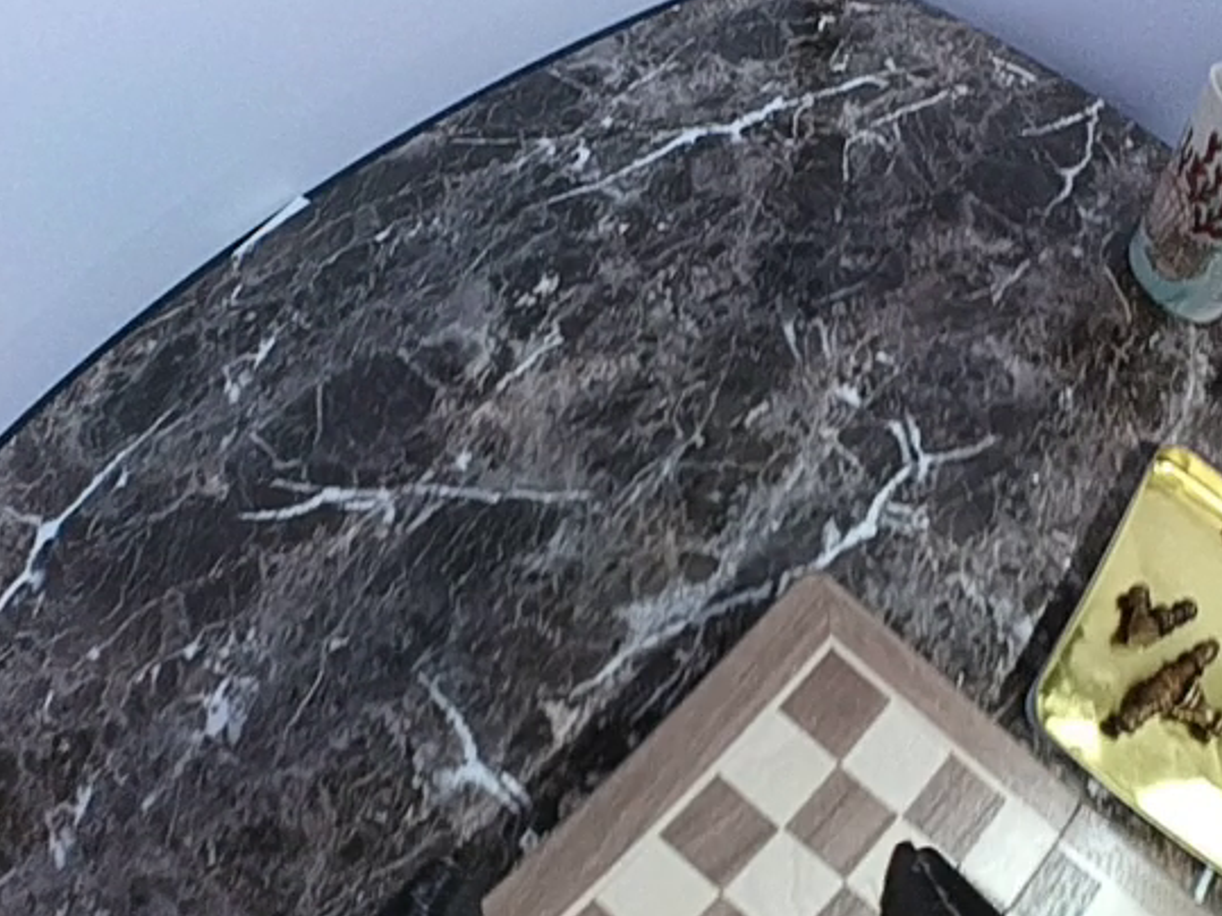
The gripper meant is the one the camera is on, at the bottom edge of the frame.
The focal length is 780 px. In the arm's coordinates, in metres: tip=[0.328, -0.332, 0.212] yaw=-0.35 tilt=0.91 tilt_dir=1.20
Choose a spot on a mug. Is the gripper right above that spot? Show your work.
Mug: at (1200, 248)
Going straight down, the gripper lands at: (668, 880)
Gap right in the image ≈ 0.299 m
Gap up in the image ≈ 0.281 m
Image right, in the arm's axes = (cos(yaw), sin(yaw)) = (cos(-0.35), sin(-0.35)) = (0.939, -0.343)
Image up, in the arm's axes = (-sin(yaw), cos(yaw)) = (0.343, 0.939)
Move = gap right · image right + gap up · image up = 0.299 · (0.939, -0.343) + 0.281 · (0.343, 0.939) = (0.377, 0.161) m
Target = tip + move = (0.328, -0.332) + (0.377, 0.161) = (0.705, -0.171) m
Length of the move = √(0.377² + 0.161²) = 0.410 m
Lined up (within 0.02 m)? 0.410 ≥ 0.02, so no
